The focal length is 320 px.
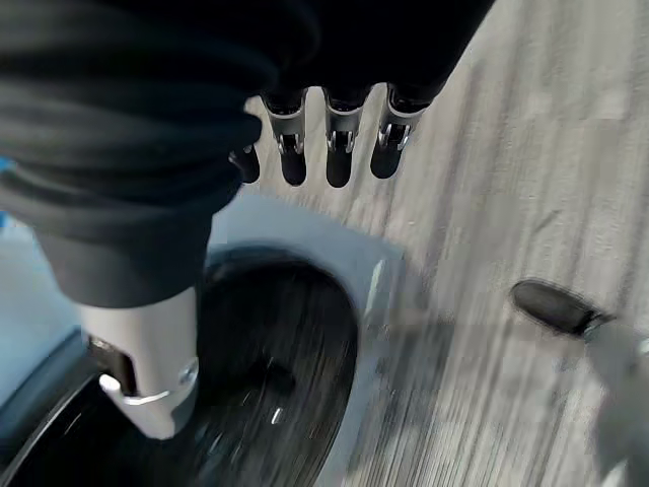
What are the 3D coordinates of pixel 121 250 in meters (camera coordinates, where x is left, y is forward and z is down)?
(0.033, 0.056, -0.002)

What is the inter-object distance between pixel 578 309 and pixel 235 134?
65.3 centimetres

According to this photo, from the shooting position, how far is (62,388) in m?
0.174

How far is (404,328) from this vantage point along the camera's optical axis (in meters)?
0.661

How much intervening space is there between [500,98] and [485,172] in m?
0.149

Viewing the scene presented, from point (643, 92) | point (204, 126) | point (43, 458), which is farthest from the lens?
point (643, 92)

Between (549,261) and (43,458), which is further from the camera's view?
(549,261)

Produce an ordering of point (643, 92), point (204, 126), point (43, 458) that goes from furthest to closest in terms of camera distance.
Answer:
point (643, 92) > point (43, 458) > point (204, 126)

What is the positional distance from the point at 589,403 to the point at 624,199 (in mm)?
343

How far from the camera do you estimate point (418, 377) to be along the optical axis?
68.1cm

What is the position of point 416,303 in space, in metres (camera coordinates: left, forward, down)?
(-0.230, 0.689, 0.097)

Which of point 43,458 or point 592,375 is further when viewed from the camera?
point 592,375

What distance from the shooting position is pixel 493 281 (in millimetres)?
615

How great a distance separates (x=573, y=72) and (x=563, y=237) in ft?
1.000

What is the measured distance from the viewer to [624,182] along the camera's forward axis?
528mm

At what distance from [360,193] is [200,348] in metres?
0.617

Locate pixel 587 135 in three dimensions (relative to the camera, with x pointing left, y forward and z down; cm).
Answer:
(-48.8, 56.0, -21.6)

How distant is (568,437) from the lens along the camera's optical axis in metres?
0.540

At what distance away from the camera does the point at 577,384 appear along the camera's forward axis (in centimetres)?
54.0

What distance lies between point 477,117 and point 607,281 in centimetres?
38.2

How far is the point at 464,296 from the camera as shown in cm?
64.0

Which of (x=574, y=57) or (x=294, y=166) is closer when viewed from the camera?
(x=294, y=166)

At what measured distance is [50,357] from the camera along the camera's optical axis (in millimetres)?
186
